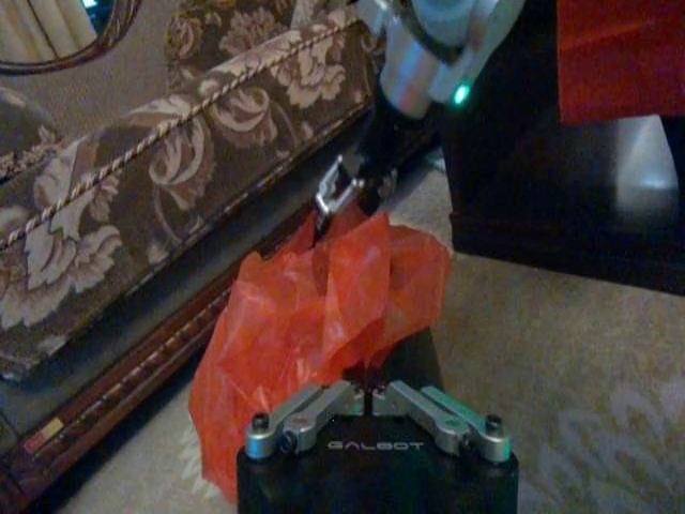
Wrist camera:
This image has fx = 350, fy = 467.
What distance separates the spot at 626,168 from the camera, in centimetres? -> Close to 55.3 centimetres.
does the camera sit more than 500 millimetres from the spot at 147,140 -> Yep.
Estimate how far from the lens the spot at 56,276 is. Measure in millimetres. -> The camera is 573 millimetres from the spot at 56,276.
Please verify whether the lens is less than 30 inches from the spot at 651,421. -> Yep.
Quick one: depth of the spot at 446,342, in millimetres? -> The camera is 662 millimetres from the spot at 446,342.
